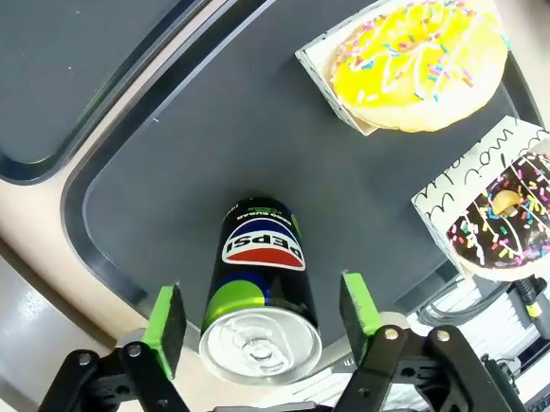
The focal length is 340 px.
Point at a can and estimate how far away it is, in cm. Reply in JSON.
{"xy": [260, 336], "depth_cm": 13.7}
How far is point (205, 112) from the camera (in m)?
0.214
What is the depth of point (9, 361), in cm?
32.3
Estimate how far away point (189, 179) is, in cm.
23.1
